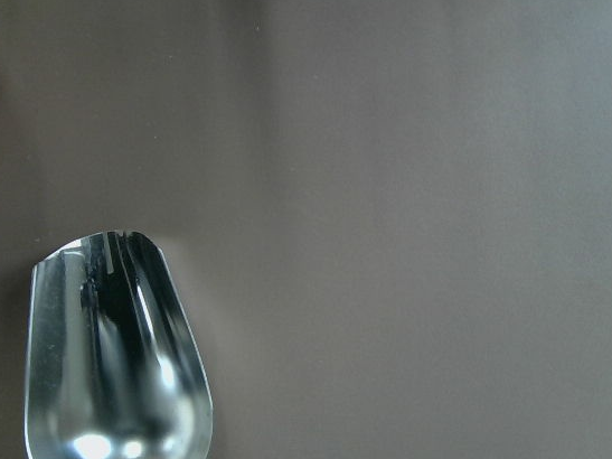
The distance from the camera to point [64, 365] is 26.9 cm.
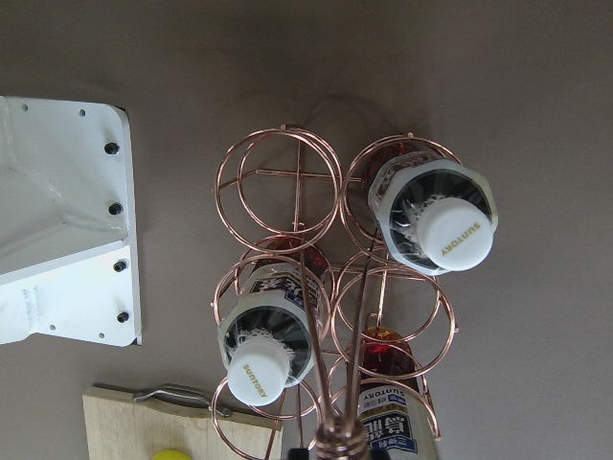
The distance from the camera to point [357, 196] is 40.4 cm.
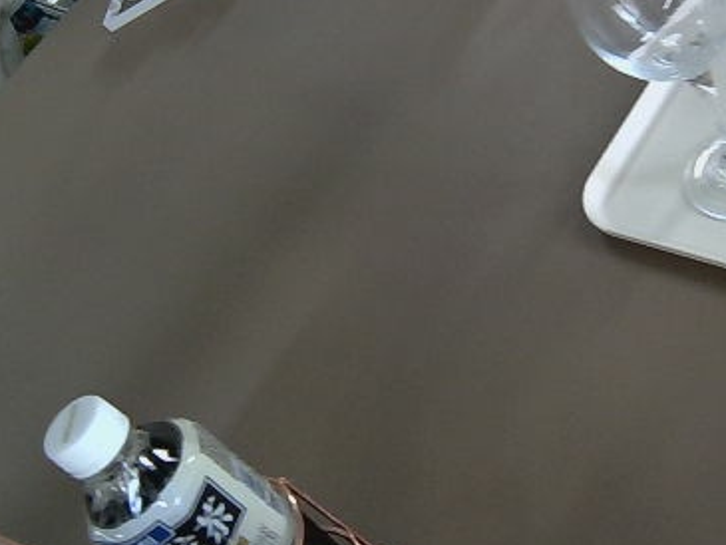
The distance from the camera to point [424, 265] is 68.8 cm.
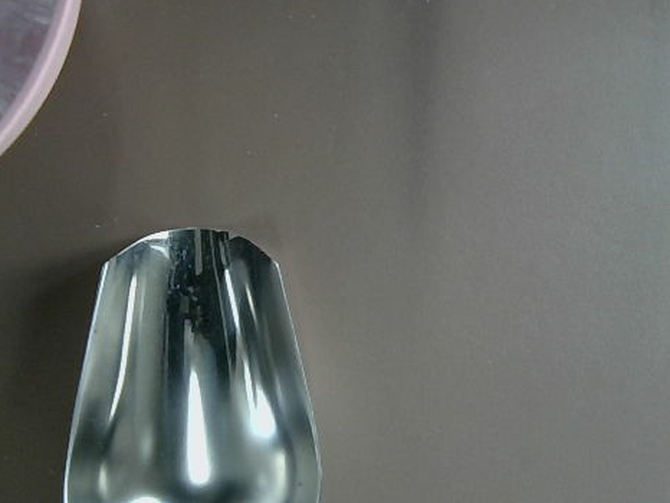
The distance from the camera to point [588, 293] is 31.6 cm.
